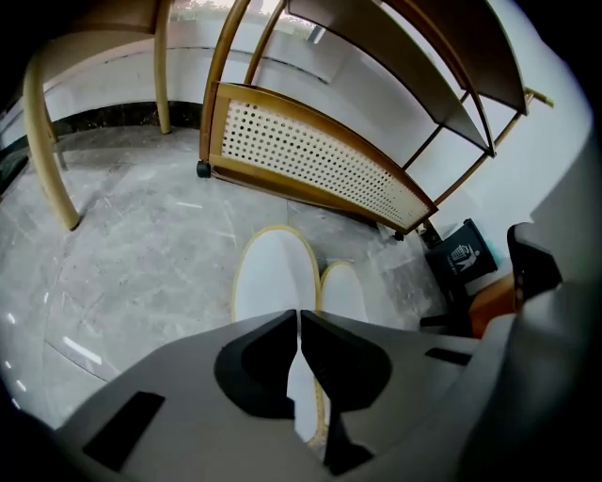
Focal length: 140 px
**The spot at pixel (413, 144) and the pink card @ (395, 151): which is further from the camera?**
No pink card in this image.

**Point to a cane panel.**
(319, 159)

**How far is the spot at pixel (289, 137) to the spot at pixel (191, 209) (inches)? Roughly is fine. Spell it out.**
Nine inches.

